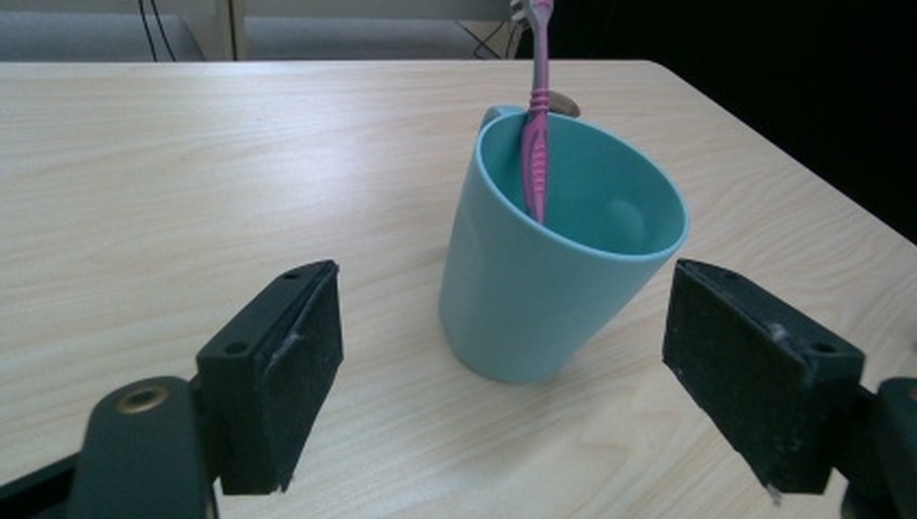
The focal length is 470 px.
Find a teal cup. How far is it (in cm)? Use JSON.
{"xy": [539, 280], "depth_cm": 16.5}
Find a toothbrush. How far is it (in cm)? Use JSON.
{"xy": [530, 163], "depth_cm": 20.5}
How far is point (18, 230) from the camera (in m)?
0.215
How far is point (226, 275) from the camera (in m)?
0.227
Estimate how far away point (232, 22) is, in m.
1.290
